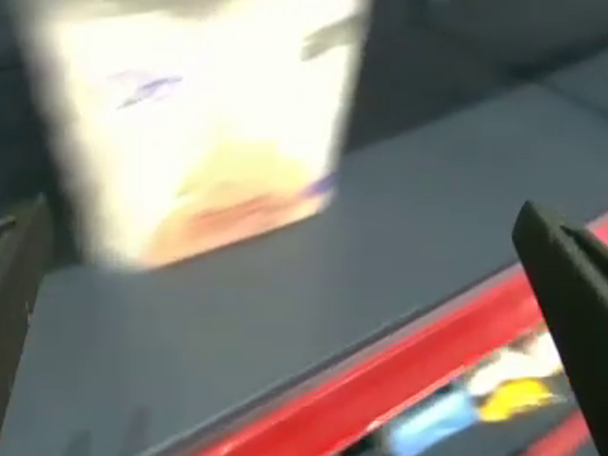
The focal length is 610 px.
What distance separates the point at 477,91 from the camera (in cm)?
54.0

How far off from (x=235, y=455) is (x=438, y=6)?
0.55m

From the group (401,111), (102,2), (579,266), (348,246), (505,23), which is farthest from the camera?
(505,23)

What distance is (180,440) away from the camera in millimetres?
285

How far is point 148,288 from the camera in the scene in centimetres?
35.7

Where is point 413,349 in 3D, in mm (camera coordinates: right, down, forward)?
(58, 67, 340)

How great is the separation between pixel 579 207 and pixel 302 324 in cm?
20.8

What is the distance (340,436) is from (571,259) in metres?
0.24

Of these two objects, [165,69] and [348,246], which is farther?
[348,246]

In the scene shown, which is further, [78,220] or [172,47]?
[78,220]

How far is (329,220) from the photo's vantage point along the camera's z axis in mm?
404

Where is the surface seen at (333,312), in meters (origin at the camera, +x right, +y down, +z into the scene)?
(0.015, 0.048, 0.345)

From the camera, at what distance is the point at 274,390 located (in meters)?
0.31

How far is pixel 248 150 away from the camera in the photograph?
33.7 cm

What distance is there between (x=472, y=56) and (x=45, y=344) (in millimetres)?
458

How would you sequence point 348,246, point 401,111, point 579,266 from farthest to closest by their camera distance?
point 401,111, point 348,246, point 579,266

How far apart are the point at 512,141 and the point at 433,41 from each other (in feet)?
0.59

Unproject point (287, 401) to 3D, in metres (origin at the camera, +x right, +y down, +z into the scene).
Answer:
(-0.009, 0.089, 0.311)

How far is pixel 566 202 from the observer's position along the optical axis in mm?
423

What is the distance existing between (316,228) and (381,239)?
0.137 feet

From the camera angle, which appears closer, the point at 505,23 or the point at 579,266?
the point at 579,266

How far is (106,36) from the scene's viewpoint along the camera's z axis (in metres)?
0.27

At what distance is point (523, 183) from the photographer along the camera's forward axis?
1.444 feet
